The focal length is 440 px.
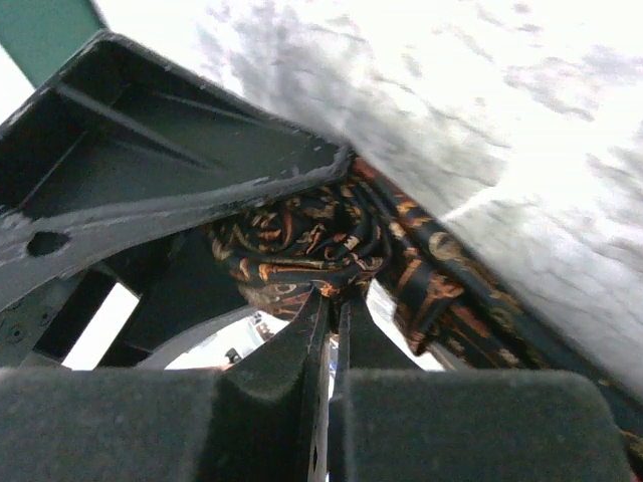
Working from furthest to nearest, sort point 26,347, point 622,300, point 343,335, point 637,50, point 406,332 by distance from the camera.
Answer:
1. point 26,347
2. point 406,332
3. point 343,335
4. point 622,300
5. point 637,50

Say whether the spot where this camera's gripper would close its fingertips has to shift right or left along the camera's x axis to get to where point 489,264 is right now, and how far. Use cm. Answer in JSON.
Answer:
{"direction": "right", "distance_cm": 3.6}

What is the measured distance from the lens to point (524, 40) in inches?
2.52

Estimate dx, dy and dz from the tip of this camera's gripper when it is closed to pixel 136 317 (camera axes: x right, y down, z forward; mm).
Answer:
(-83, 14, 38)

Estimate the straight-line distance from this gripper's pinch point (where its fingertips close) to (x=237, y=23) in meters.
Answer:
0.101

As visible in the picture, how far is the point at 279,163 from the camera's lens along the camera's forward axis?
12.8 centimetres

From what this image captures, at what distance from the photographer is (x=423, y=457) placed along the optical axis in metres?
0.029

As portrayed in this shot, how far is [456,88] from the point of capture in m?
0.082

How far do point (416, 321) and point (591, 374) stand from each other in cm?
4.4

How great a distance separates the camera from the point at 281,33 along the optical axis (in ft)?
0.432

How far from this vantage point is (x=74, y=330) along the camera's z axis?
0.184 metres

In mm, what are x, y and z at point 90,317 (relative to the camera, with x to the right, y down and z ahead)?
(-94, 32, 187)

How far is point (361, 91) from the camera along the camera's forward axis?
4.42 inches

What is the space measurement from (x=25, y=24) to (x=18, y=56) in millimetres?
28

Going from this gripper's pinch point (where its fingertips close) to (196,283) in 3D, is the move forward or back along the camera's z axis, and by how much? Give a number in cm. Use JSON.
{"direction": "forward", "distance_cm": 4.1}

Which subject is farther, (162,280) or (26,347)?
(162,280)

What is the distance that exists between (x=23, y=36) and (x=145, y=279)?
1.099 ft

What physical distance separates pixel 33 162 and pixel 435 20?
0.364ft

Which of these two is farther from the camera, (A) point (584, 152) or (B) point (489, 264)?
(B) point (489, 264)

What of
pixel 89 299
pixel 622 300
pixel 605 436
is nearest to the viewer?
pixel 605 436

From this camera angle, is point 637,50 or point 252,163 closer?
point 637,50

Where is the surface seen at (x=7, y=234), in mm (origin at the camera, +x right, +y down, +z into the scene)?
(-72, -2, 106)

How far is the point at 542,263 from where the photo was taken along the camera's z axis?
0.294ft

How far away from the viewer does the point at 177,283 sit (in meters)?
0.192

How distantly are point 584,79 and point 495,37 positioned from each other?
0.64 inches

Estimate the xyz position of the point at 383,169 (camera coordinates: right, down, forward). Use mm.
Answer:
(18, -21, 125)
